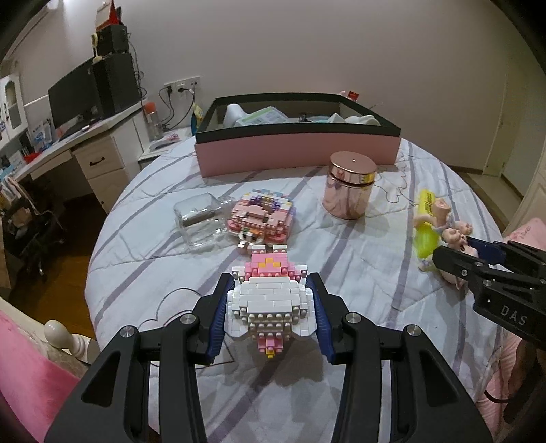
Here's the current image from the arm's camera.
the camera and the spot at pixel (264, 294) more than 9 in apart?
No.
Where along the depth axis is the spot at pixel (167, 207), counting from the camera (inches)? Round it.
8 in.
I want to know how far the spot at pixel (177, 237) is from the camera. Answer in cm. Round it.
18 cm.
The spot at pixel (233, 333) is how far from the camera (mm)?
85 mm.
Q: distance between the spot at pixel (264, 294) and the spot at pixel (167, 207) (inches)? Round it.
7 in.
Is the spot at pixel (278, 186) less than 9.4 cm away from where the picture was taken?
No.
